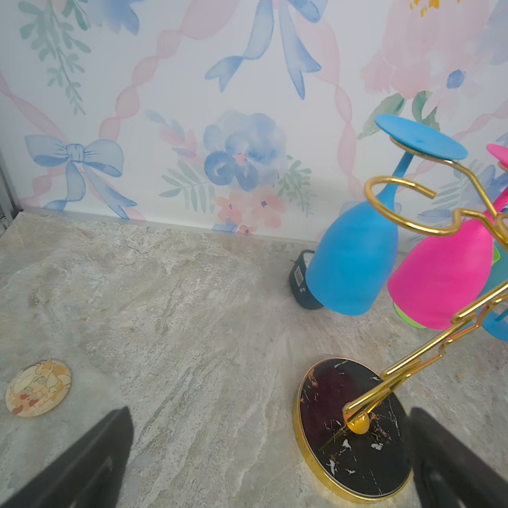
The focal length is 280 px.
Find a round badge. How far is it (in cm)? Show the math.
Location: (38, 388)
Edge pixels: (28, 366), (48, 410)
Size in the image = sqrt((48 - 28)^2 + (410 - 366)^2) = 48 px
Actual size: about 5.4 cm
Depth = focal length * actual size / size in the image = 280 * 5.4 / 48 = 31.5 cm
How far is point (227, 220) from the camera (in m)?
0.593
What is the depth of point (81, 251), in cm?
45.6
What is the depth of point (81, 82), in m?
0.410
